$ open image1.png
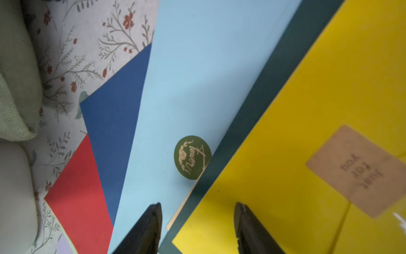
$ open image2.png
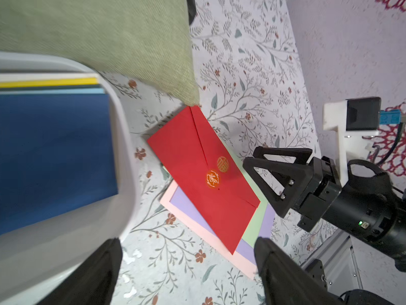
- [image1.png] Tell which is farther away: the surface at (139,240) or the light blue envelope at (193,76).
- The light blue envelope at (193,76).
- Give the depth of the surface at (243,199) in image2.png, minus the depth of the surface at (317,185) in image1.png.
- 230 millimetres.
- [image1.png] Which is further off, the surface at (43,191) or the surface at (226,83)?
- The surface at (43,191).
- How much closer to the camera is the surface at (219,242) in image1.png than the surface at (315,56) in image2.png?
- 481 millimetres.
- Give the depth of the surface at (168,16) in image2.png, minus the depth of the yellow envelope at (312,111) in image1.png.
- 96 millimetres.
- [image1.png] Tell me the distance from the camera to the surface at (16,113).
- Roughly 122 millimetres.
